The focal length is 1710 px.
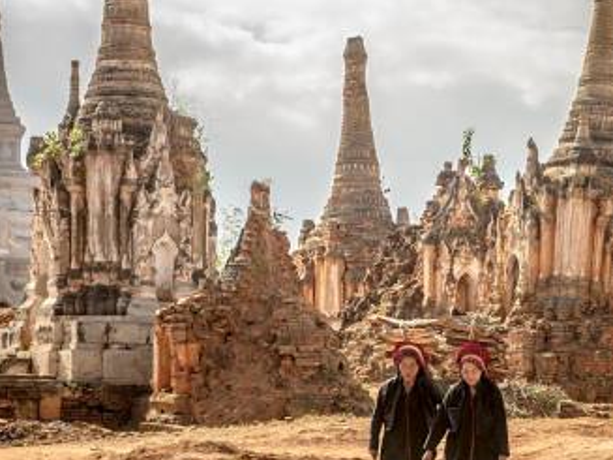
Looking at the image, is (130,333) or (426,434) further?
(130,333)

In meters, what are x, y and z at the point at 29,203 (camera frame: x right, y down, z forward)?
(-9.25, -0.87, 58.00)

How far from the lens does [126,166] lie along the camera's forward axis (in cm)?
3245

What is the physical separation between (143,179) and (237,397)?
6.76m

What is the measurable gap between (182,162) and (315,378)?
7413 millimetres

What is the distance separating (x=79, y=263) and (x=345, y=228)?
1375cm

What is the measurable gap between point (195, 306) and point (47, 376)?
13.0 ft

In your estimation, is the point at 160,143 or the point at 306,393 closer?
the point at 306,393

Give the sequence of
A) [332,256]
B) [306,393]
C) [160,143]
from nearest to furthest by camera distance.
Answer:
[306,393] → [160,143] → [332,256]

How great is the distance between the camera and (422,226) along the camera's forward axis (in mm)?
40666

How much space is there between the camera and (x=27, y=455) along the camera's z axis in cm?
2169

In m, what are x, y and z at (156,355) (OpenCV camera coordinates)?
(-2.40, 2.02, 27.65)

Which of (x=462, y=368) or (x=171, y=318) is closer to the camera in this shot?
(x=462, y=368)

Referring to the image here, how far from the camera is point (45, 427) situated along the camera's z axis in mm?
25128

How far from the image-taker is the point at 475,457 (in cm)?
1339

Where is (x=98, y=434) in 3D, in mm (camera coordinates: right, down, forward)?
(-3064, 3018, 25450)

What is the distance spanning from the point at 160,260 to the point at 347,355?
16.5 ft

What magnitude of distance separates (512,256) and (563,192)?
209 centimetres

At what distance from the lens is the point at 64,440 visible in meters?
24.3

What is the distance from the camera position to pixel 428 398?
14158 mm

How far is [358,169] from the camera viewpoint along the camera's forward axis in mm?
45870

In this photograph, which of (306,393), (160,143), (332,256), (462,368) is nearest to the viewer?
(462,368)

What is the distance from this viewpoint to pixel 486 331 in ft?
109
